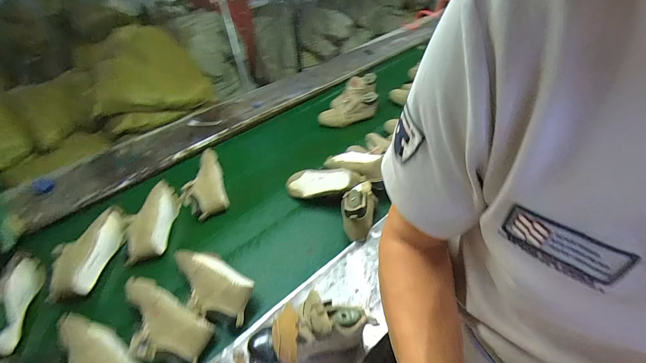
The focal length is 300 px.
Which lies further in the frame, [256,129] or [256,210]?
[256,129]

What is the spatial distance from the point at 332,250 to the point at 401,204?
68.8 cm

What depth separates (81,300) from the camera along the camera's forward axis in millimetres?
827

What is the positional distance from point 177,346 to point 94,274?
366mm

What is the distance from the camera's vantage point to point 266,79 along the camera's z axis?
2569 mm

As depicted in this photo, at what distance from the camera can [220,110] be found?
1423 mm

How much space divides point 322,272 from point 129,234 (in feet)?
1.99

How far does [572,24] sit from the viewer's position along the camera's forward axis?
0.465 ft

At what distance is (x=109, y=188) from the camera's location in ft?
3.60

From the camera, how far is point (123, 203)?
3.790ft

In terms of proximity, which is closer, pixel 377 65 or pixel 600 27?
pixel 600 27

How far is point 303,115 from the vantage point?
4.892 ft

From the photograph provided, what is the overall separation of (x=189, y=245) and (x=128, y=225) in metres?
0.20

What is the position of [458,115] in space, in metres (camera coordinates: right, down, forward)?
(0.090, -0.044, 0.201)

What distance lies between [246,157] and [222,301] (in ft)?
2.33

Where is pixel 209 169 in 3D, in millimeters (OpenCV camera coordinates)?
(-412, -44, 1099)

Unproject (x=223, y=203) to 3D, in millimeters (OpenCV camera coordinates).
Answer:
(-347, 76, 1055)

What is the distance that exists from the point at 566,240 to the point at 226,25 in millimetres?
2588

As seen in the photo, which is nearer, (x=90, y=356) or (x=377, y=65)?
(x=90, y=356)

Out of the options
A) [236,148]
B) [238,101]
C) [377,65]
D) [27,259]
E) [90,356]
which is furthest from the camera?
[377,65]

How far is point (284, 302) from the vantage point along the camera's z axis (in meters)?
0.77

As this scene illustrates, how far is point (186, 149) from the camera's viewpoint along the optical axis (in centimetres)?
121.8

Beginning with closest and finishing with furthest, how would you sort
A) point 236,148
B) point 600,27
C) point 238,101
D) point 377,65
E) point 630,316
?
1. point 600,27
2. point 630,316
3. point 236,148
4. point 238,101
5. point 377,65
